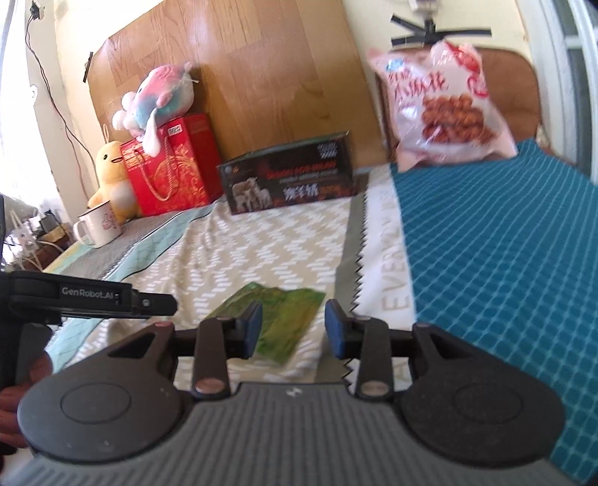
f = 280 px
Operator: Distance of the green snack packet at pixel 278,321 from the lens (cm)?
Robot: 19.5 centimeters.
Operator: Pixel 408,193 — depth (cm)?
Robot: 32.8 centimeters.
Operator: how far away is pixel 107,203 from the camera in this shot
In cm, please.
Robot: 53.7 centimeters.
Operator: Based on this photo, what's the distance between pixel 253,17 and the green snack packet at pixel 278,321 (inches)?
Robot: 23.5 inches.
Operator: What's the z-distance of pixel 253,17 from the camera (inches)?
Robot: 17.7 inches.
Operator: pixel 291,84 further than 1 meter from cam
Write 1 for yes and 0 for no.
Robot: 0
